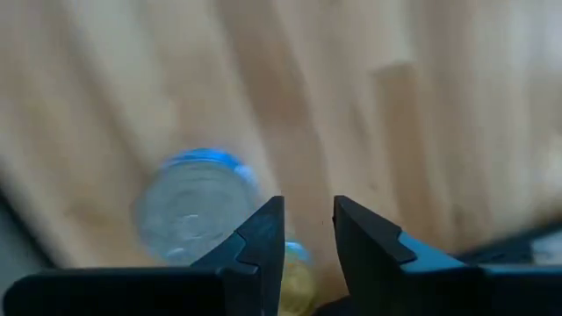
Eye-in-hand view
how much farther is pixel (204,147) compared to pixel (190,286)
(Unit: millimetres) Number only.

184

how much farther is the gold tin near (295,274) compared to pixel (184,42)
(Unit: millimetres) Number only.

39

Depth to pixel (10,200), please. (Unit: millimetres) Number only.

207

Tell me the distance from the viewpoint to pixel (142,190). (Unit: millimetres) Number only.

221

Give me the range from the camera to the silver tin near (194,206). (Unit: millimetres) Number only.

198

